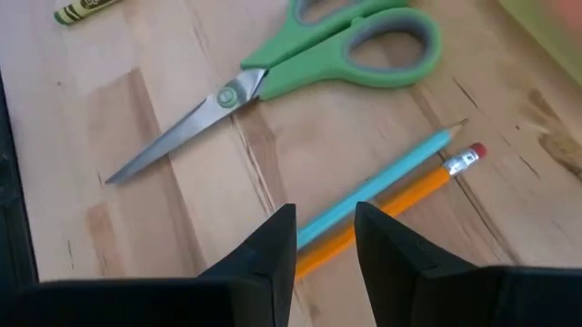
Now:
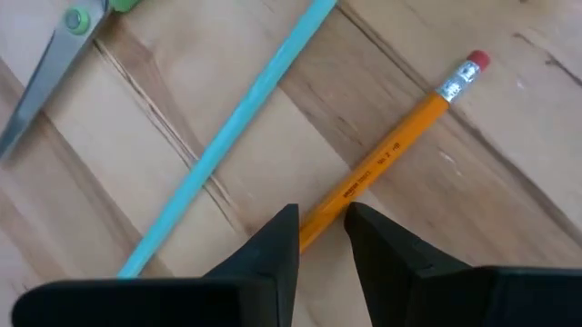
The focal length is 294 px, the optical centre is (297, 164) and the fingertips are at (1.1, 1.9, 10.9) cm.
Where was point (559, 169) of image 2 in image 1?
out of view
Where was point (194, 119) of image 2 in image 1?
[293, 197]
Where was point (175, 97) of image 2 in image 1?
[283, 176]
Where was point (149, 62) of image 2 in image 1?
[270, 143]
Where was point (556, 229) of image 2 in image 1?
out of view
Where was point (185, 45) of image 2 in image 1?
[304, 139]
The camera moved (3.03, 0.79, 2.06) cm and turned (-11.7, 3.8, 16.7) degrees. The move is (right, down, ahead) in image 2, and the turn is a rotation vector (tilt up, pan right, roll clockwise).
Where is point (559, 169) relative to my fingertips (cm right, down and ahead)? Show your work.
Match in image 1: out of view, so can't triangulate
Estimated depth ~ 9.8 cm
Right of the camera ~ 8.9 cm
Down from the camera ~ 0.2 cm
Offset = (right, down, depth) - fingertips = (8.9, 0.2, 9.8) - (1.1, 1.9, 10.9) = (7.8, -1.7, -1.1) cm
Would closing now pinch that exact spot? no
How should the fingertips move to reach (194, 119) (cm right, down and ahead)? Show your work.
Match in image 1: (293, 197)
Lens distortion: small
Without the rotation = (293, 197) rotated by (11.7, -3.8, -16.7) degrees = (275, 140)
Shift in x = 275 - 194 = 81 px
Pixels from centre = 275 - 297 = -22 px
Depth = (focal length * move right - pixels from centre * move ahead) / shift = (294 * 3.03 - (-22) * 2.06) / 81 = (890.82 - (-45.32)) / 81 = 936.14 / 81 = 11.6 cm
Right of the camera = (x - centre x) * depth / focal length = (194 - 297) * 11.6 / 294 = -4.1 cm
Down from the camera = (y - centre y) * depth / focal length = (119 - 164) * 11.6 / 294 = -1.8 cm
Offset = (right, down, depth) - fingertips = (-4.1, -1.8, 11.6) - (1.1, 1.9, 10.9) = (-5.2, -3.7, 0.7) cm
Would closing now pinch that exact spot? no
